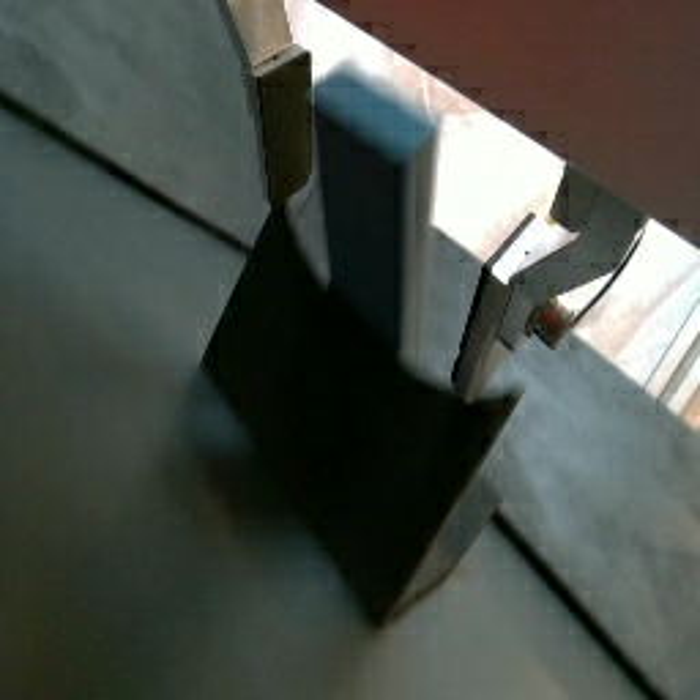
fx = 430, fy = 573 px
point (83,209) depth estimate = 245 mm
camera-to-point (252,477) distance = 160 mm
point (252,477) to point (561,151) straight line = 128 mm
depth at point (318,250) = 504 mm
